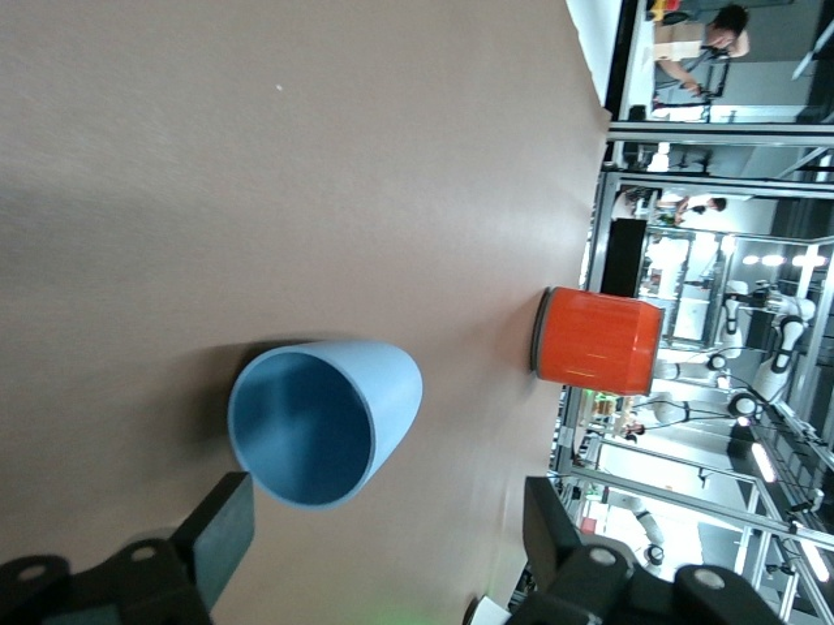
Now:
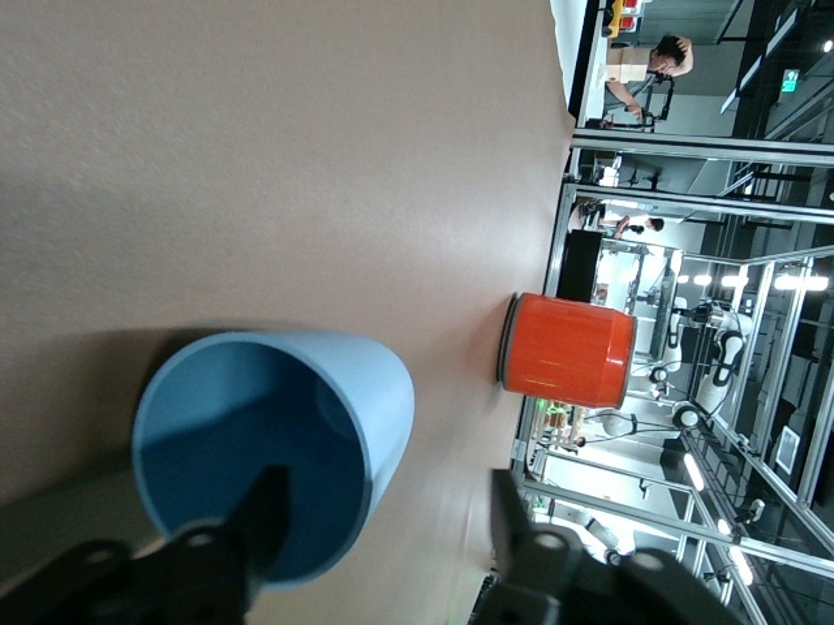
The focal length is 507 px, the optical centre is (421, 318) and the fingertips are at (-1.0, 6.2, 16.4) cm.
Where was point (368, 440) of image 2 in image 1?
[375, 424]
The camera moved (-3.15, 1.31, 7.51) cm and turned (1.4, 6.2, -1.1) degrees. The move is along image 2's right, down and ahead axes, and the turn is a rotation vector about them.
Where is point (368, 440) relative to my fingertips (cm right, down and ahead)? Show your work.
Match in image 1: (375, 424)
Lens distortion: small
With the camera's turn undone = (375, 424) rotated by (-1.4, -6.2, 1.1) degrees = (316, 437)
Shift in x = 316 − 368 = -52 px
Pixels from centre = 316 − 421 = -105 px
Depth = (focal length × move right − pixels from centre × move ahead) / shift = (507 × (-3.15) − (-105) × 7.51) / (-52) = (-1597.05 − (-788.55)) / (-52) = -808.5 / (-52) = 15.5 cm
Right of the camera = (x − centre x) × depth / focal length = (368 − 421) × 15.5 / 507 = -1.6 cm
Down from the camera = (y − centre y) × depth / focal length = (440 − 318) × 15.5 / 507 = 3.7 cm
From the fingertips = (right, down, depth) − fingertips = (-1.6, 3.7, 15.5) − (-1.0, 6.2, 16.4) = (-0.6, -2.5, -0.9) cm
Would the fingertips close on that exact spot? no
